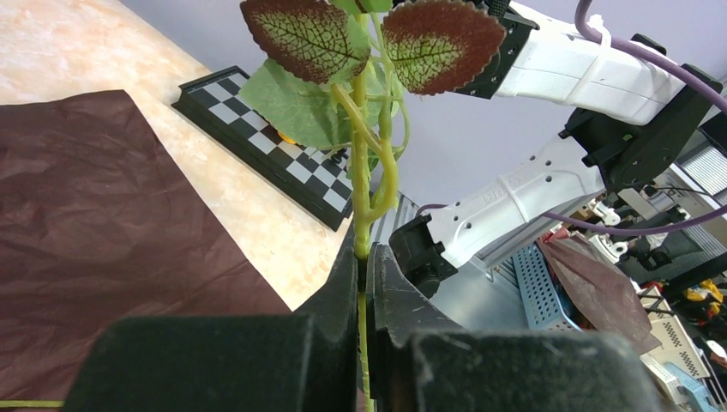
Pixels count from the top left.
Query: What's the 3D distance pixel [534, 277] to pixel [491, 254]?
Options: 0.064 metres | 0.119 metres
Result: 0.119 metres
Query: Say which is nearer to the lens: pixel [681, 124] or pixel [147, 207].
Options: pixel [681, 124] | pixel [147, 207]
Result: pixel [681, 124]
Query: Estimate how far from the lens pixel [491, 254] is.
Options: 0.802 metres | 0.399 metres
Result: 0.802 metres
